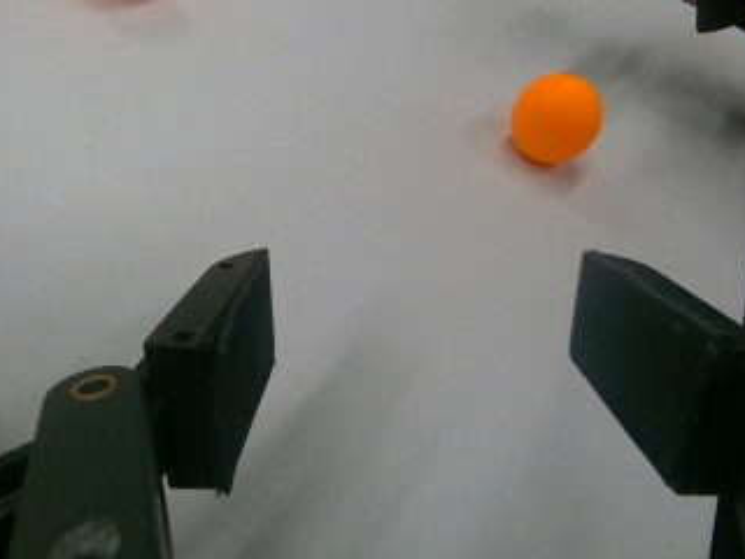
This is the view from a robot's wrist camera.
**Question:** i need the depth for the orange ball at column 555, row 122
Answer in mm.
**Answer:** That's 218 mm.

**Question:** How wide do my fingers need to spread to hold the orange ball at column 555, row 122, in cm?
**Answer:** I'd say 4 cm.

